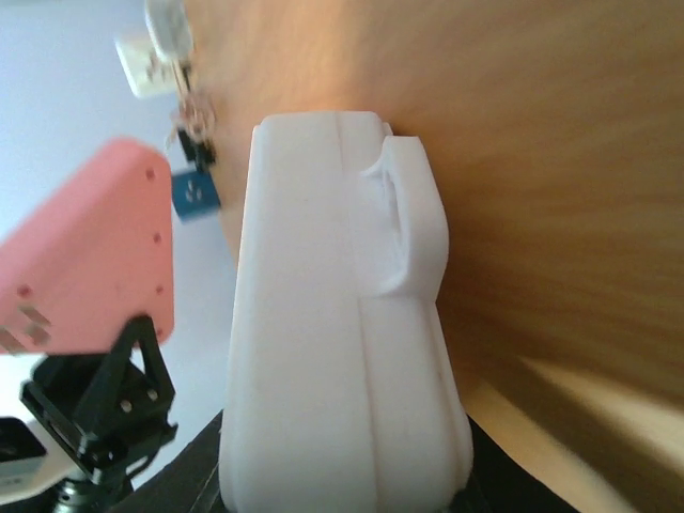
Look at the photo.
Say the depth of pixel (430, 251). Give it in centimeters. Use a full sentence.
In camera coordinates, pixel (430, 251) has a depth of 6.6 centimeters.
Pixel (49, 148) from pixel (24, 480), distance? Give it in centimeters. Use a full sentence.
The estimated distance from pixel (24, 480) to pixel (49, 148) is 60.9 centimeters.
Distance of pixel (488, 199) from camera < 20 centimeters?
yes
